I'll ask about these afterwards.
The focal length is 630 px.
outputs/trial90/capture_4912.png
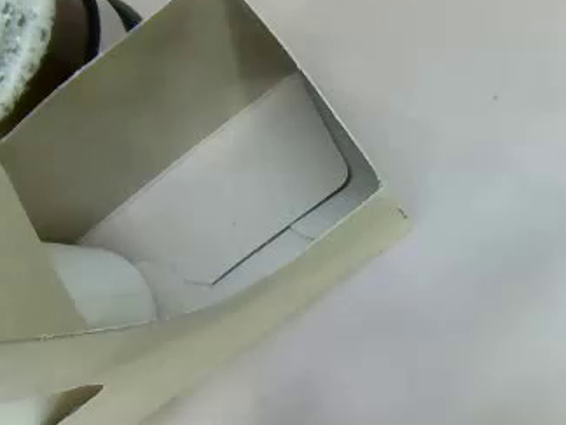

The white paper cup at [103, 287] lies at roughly 23.3 centimetres from the camera.
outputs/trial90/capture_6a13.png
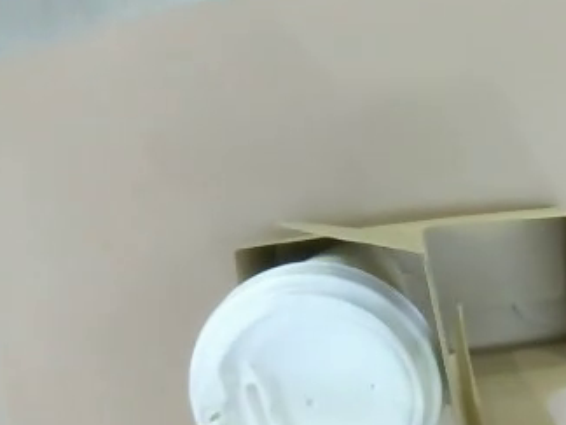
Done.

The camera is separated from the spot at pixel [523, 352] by 36.3 centimetres.
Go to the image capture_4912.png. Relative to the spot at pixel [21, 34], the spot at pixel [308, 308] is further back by 5.3 centimetres.
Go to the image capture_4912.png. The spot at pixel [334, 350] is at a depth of 24.3 centimetres.
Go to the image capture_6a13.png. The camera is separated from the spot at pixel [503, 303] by 36.5 centimetres.
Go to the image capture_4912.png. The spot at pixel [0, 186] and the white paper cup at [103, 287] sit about 6.3 centimetres from each other.
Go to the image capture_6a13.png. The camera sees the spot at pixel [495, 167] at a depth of 36.8 centimetres.
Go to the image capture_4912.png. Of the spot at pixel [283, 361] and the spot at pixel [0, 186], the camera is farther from the spot at pixel [283, 361].
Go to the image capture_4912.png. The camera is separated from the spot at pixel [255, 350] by 25.3 centimetres.
